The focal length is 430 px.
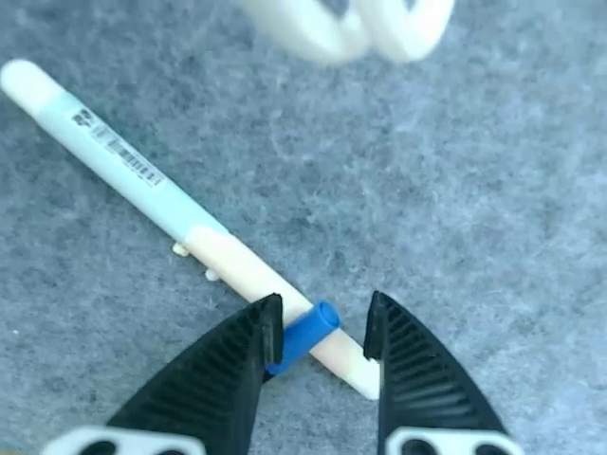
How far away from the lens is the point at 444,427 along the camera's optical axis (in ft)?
0.261

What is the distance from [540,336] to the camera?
13.7 centimetres

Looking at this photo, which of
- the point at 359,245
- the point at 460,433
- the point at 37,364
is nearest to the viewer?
the point at 460,433

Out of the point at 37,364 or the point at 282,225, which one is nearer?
the point at 282,225

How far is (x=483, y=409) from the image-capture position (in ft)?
0.277

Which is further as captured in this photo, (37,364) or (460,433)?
(37,364)

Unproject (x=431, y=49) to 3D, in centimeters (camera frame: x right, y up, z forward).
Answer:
(3.0, 4.5, 10.9)

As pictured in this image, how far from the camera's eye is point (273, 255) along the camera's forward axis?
0.132 m

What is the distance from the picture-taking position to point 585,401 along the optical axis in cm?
14.5

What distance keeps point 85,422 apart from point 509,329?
15.4cm

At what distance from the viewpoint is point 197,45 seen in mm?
112

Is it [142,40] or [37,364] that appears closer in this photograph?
[142,40]

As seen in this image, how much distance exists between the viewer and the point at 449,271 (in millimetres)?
130

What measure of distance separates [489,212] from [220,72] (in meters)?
0.085

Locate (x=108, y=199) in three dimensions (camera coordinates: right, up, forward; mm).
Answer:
(-62, 9, 129)

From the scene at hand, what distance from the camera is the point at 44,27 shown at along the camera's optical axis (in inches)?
4.44

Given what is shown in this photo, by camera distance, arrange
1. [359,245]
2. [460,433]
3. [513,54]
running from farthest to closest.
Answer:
[359,245] → [513,54] → [460,433]

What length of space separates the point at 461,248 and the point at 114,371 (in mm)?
124

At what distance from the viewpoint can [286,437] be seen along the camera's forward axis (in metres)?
0.157

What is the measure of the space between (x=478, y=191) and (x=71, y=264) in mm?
127

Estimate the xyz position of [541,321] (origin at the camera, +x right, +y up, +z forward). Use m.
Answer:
(0.071, -0.029, 0.135)

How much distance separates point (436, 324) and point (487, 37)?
8.4 centimetres
